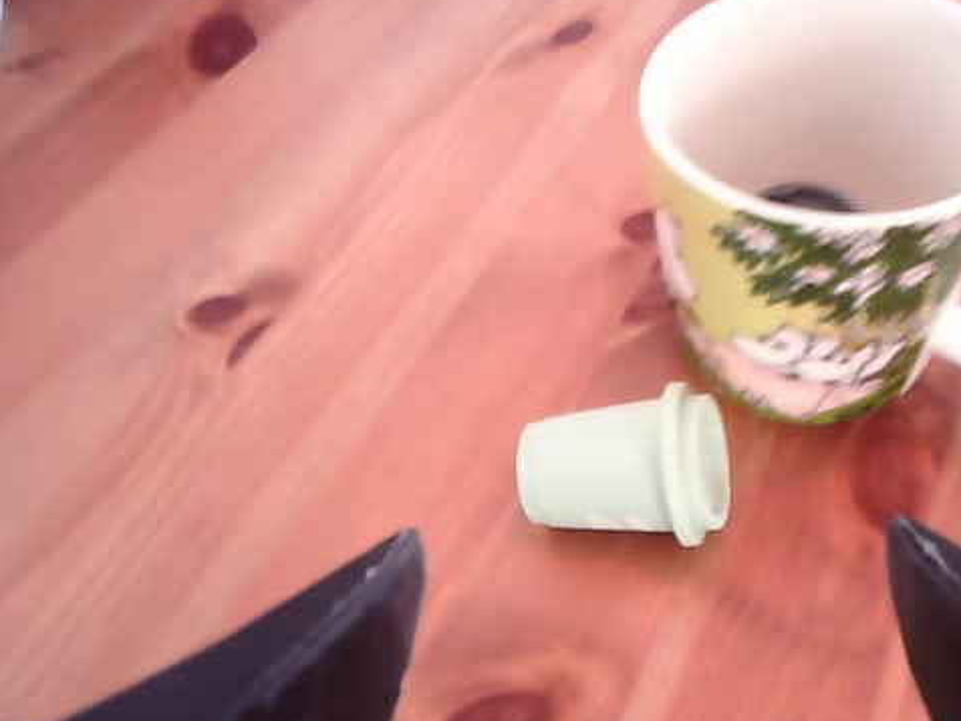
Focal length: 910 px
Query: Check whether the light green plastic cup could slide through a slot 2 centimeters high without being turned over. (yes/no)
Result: No.
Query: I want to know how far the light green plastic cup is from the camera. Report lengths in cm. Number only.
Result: 19.1
